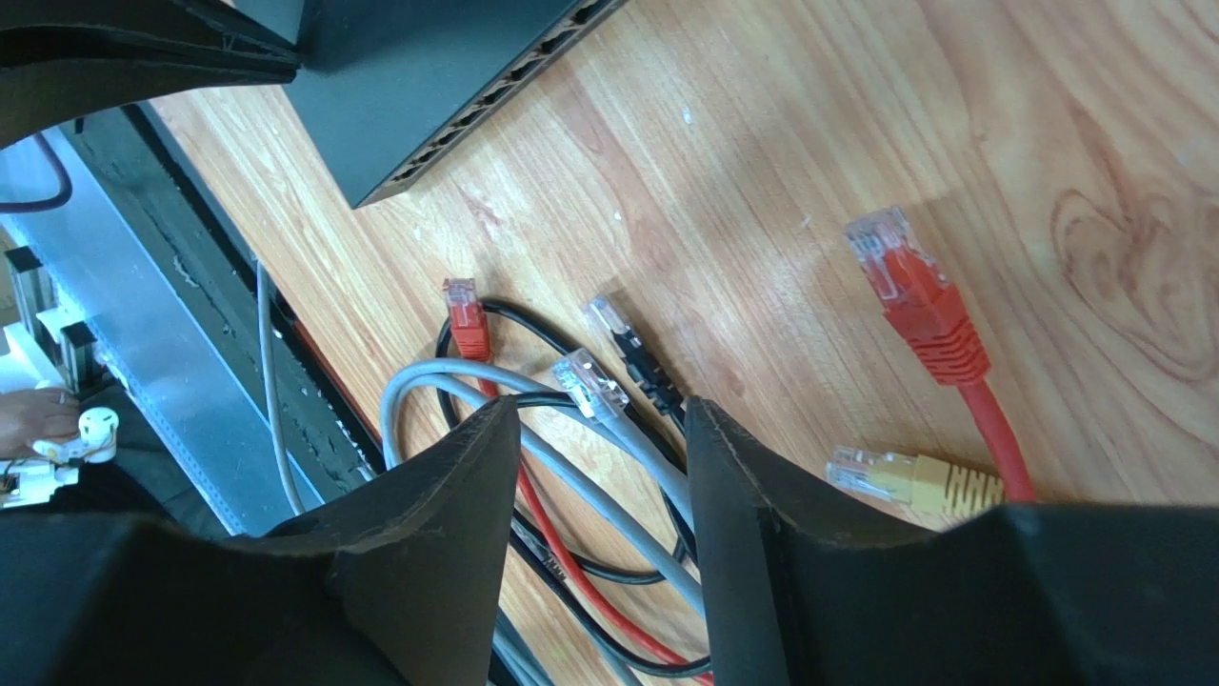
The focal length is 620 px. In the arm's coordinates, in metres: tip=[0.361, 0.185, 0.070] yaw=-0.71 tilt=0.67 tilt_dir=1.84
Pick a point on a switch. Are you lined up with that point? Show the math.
Switch: at (444, 57)
Spot straight below the gripper: (701, 318)
Offset right in the image ≈ -0.074 m
Offset up in the image ≈ 0.072 m
Image right, in the arm's axes = (cos(yaw), sin(yaw)) = (cos(-0.71), sin(-0.71)) = (0.758, -0.652)
Image up, in the arm's axes = (-sin(yaw), cos(yaw)) = (0.652, 0.758)
Move = offset right · image right + offset up · image up = -0.074 · (0.758, -0.652) + 0.072 · (0.652, 0.758) = (-0.009, 0.103) m
New position = tip + move = (0.361, 0.185) + (-0.009, 0.103) = (0.352, 0.288) m
Length of the move = √((-0.009)² + 0.103²) = 0.103 m
Lined up (within 0.02 m)? 0.103 ≥ 0.02, so no
